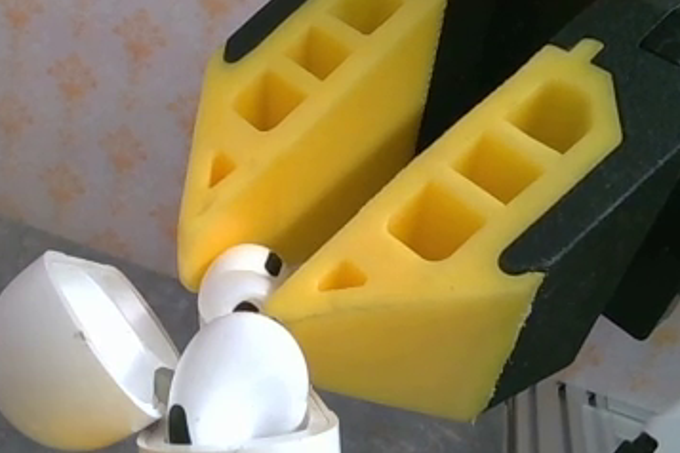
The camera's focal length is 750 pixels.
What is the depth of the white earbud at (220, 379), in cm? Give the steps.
True size: about 1.4 cm
Opposite edges: (172, 379), (307, 379)
Size in pixels = 307 - 172 = 135 px
Depth = focal length * true size / size in pixels = 750 * 1.4 / 135 = 7.8 cm
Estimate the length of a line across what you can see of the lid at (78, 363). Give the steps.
True size: about 2.0 cm
Opposite edges: (19, 275), (127, 436)
Size in pixels = sqrt((127 - 19)^2 + (436 - 275)^2) = 194 px
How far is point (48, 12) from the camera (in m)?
0.774
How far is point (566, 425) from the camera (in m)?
0.684
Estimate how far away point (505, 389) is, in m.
0.116
